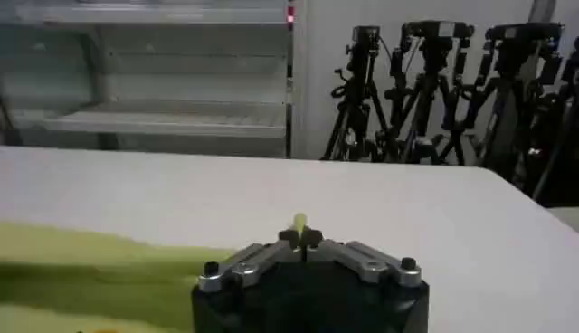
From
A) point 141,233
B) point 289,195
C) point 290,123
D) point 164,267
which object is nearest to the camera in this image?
point 164,267

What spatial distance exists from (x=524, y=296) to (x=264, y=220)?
28.6cm

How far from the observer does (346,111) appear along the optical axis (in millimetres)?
1068

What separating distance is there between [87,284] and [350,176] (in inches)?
15.63

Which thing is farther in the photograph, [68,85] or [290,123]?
[68,85]

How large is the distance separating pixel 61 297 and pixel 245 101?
4.005ft

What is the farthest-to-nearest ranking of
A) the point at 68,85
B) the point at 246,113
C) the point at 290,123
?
the point at 68,85 → the point at 246,113 → the point at 290,123

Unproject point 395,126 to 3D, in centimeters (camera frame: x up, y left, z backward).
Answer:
(17.3, -38.8, -113.1)

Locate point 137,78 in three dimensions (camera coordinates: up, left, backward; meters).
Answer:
(0.439, 0.730, -1.391)

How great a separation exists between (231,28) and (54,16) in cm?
61.4

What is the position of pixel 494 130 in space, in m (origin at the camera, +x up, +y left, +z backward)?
(0.147, -0.717, -1.056)

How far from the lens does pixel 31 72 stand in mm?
1380

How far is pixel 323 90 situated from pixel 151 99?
82.7cm

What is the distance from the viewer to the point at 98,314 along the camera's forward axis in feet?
0.834

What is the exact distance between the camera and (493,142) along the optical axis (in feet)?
3.488

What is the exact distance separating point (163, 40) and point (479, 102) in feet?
4.485

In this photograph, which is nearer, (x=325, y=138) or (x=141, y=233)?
(x=141, y=233)

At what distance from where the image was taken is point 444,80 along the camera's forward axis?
1108 mm

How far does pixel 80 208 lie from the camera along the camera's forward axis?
0.412 m

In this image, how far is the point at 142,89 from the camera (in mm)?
1408

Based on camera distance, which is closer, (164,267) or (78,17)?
(164,267)

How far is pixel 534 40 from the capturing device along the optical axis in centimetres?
98.6

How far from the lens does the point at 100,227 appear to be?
1.221ft
